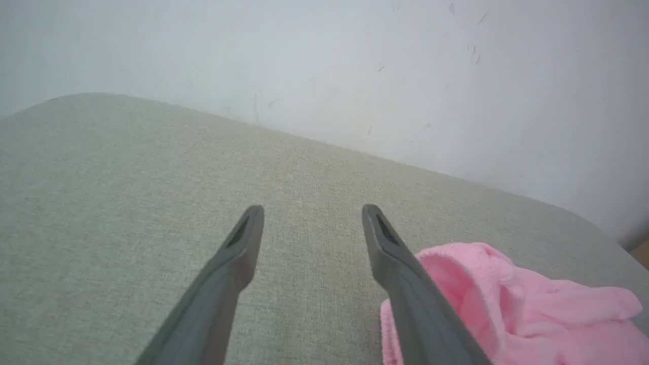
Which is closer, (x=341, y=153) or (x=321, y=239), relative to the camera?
(x=321, y=239)

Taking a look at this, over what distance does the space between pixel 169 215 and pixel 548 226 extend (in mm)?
533

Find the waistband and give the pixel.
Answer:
[456, 268]

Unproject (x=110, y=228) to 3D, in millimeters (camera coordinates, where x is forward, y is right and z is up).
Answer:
(193, -166, -42)

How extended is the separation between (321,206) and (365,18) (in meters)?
0.376

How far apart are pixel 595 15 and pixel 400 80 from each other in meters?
0.380

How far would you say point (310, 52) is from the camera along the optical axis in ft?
1.608

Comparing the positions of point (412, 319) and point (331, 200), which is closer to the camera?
point (412, 319)

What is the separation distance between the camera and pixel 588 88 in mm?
518

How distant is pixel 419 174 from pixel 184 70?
1.649 ft

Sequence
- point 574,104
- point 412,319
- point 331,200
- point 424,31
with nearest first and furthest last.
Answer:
point 412,319, point 331,200, point 424,31, point 574,104

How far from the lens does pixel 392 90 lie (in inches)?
20.92

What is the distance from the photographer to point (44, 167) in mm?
229

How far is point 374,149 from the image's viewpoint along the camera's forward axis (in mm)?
615

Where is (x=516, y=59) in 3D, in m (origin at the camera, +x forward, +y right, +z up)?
(0.487, 0.389, 0.235)

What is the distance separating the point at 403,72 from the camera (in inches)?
20.01

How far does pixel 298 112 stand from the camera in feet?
1.847

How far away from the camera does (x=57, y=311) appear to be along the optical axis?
5.68 inches

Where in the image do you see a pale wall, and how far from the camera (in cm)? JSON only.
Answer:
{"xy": [355, 65], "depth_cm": 50.3}
